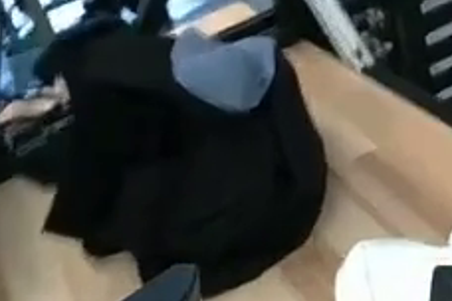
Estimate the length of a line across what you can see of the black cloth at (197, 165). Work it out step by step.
Actual size ≈ 18.2 cm
Edges: (70, 143), (324, 187)
Size in the image = √((324 − 70)² + (187 − 143)²) = 258 px
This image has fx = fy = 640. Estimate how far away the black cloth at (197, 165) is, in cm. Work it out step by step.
Depth = focal length × actual size / size in the image = 640 × 18.2 / 258 = 45.1 cm
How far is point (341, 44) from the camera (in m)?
0.631
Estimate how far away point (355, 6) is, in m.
0.712
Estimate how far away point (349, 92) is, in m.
0.592
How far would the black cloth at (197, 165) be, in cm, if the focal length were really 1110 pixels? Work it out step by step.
Depth = focal length × actual size / size in the image = 1110 × 18.2 / 258 = 78.3 cm
